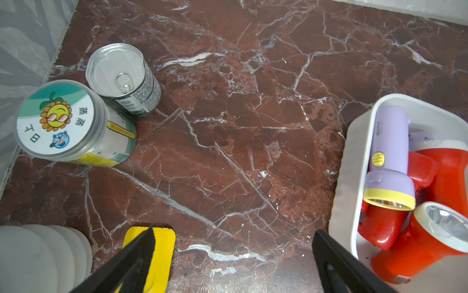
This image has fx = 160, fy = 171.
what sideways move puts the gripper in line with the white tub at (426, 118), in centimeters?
29.7 cm right
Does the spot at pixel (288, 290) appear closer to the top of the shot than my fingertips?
no
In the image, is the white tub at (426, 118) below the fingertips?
no
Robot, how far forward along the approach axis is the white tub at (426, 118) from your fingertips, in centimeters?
17.9 cm
